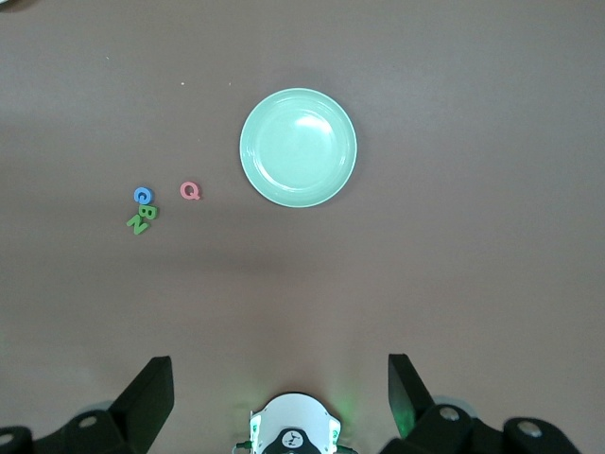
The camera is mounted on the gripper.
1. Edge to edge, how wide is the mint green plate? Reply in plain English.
196 mm or so.
